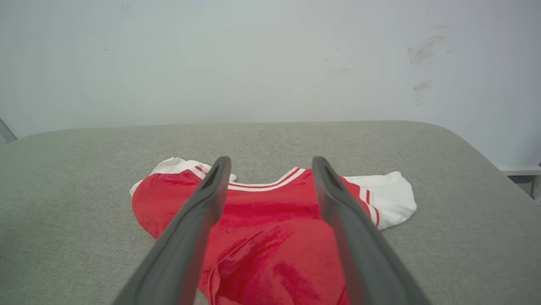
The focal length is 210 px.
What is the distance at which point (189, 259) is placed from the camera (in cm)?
6.2

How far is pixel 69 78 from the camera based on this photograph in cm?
60.1

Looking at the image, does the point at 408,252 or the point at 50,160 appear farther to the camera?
the point at 50,160

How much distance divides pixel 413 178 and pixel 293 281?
24.1 cm

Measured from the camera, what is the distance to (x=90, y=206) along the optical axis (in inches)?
10.77

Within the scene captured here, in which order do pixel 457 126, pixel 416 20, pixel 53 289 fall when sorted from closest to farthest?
pixel 53 289, pixel 416 20, pixel 457 126

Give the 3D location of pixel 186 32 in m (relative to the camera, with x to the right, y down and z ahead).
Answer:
(-0.206, -0.294, 0.507)

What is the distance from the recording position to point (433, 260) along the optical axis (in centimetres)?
19.9

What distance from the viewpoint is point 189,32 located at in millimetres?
507

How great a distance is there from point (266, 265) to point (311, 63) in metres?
0.50

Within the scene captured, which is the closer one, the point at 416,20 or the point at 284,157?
the point at 284,157

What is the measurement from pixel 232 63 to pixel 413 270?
54.5 cm

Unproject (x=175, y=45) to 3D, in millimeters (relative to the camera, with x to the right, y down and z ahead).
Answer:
(-243, -271, 527)

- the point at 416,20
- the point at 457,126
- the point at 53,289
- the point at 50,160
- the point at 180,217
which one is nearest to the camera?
the point at 180,217

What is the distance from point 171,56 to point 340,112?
1.610ft

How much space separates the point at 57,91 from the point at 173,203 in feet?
2.41

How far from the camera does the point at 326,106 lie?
1.929 feet

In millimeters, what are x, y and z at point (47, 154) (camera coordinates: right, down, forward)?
(-459, 9, 405)

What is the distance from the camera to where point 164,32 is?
1.673 feet

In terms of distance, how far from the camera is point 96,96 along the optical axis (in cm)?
62.6

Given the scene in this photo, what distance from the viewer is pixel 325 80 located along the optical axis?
1.798 feet

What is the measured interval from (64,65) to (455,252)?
3.125 ft

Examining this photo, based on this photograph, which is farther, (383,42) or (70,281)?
(383,42)
